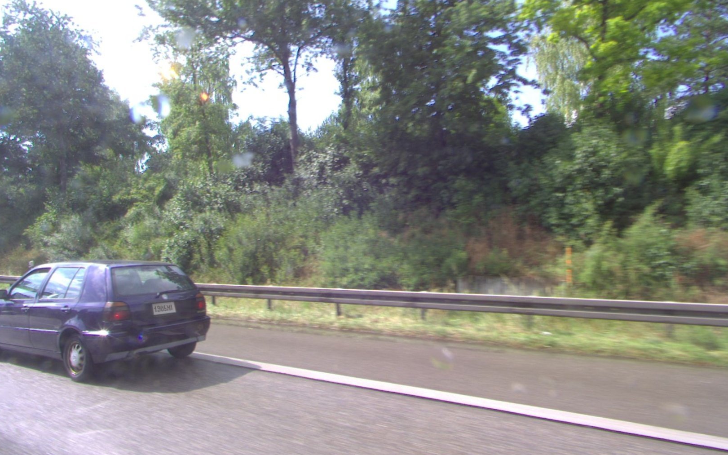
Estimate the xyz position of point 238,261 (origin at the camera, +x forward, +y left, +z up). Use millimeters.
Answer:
(15018, 4343, -1118)

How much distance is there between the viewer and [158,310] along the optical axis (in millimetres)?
5315

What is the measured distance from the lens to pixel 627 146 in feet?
38.0

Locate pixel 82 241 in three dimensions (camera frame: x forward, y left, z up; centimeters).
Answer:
(2165, 1411, -67)

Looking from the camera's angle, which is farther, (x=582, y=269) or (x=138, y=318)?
(x=582, y=269)

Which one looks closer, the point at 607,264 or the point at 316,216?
the point at 607,264

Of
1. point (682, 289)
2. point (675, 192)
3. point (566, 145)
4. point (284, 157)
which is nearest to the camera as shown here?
point (682, 289)

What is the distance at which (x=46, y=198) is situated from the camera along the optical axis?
29.6 meters

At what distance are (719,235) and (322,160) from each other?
12.8m

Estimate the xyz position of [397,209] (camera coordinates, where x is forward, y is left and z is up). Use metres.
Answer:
(14.91, -1.11, 0.57)

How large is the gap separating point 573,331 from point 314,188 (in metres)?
12.0

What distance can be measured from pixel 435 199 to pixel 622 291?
6664 millimetres

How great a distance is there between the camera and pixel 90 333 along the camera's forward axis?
483 centimetres

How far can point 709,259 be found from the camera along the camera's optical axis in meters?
9.25

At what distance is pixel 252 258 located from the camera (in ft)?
50.8

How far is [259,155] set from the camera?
67.3ft

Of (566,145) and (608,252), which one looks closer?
(608,252)

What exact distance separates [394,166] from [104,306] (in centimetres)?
1245

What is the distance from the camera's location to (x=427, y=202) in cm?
1523

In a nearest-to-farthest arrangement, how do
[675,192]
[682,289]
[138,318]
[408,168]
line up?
[138,318] < [682,289] < [675,192] < [408,168]

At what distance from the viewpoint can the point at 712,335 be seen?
7.83 metres

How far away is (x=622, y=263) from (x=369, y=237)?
6.75 meters

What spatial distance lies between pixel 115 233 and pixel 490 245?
18273 mm
